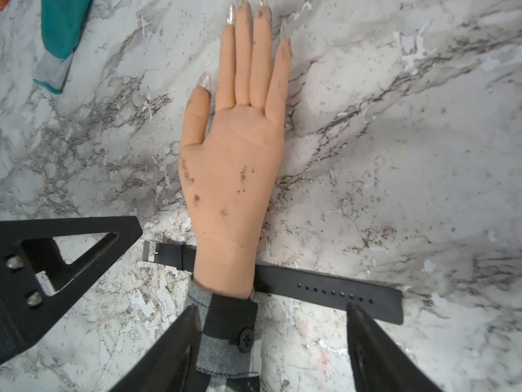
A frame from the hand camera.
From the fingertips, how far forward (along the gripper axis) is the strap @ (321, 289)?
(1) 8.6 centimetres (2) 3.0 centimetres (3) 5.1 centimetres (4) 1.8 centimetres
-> (3)
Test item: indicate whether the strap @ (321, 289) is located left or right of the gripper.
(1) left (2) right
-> (2)
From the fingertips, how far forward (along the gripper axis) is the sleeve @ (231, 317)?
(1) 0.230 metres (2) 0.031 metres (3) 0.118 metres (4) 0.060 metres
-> (2)
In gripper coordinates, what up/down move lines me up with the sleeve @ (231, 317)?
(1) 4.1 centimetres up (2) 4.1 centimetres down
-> (2)
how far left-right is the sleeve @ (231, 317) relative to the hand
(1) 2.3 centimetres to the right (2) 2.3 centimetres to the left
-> (2)
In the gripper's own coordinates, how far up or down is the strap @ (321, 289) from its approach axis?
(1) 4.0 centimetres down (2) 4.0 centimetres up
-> (1)
